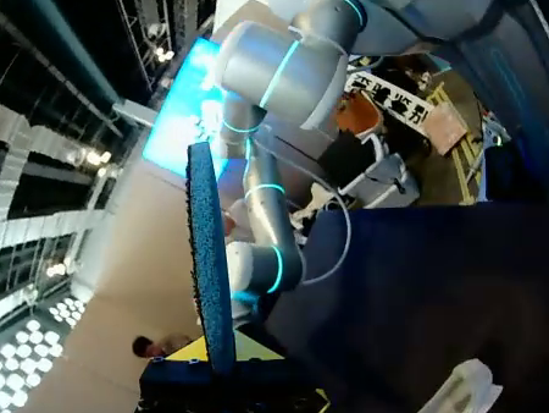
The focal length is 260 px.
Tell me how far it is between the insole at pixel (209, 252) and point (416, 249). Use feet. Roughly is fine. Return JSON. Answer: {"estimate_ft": 2}
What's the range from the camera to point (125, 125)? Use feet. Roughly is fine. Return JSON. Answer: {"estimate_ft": 20}
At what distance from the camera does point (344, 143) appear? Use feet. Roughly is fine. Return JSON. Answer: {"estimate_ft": 5}
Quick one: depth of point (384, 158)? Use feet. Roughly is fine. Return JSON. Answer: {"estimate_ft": 5}
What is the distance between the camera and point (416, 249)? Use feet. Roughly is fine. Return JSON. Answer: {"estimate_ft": 2}
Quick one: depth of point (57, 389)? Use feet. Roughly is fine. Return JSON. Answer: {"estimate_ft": 4}
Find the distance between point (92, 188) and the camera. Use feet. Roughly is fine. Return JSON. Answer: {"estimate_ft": 18}
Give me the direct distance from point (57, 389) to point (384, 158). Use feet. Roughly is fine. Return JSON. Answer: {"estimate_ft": 10}
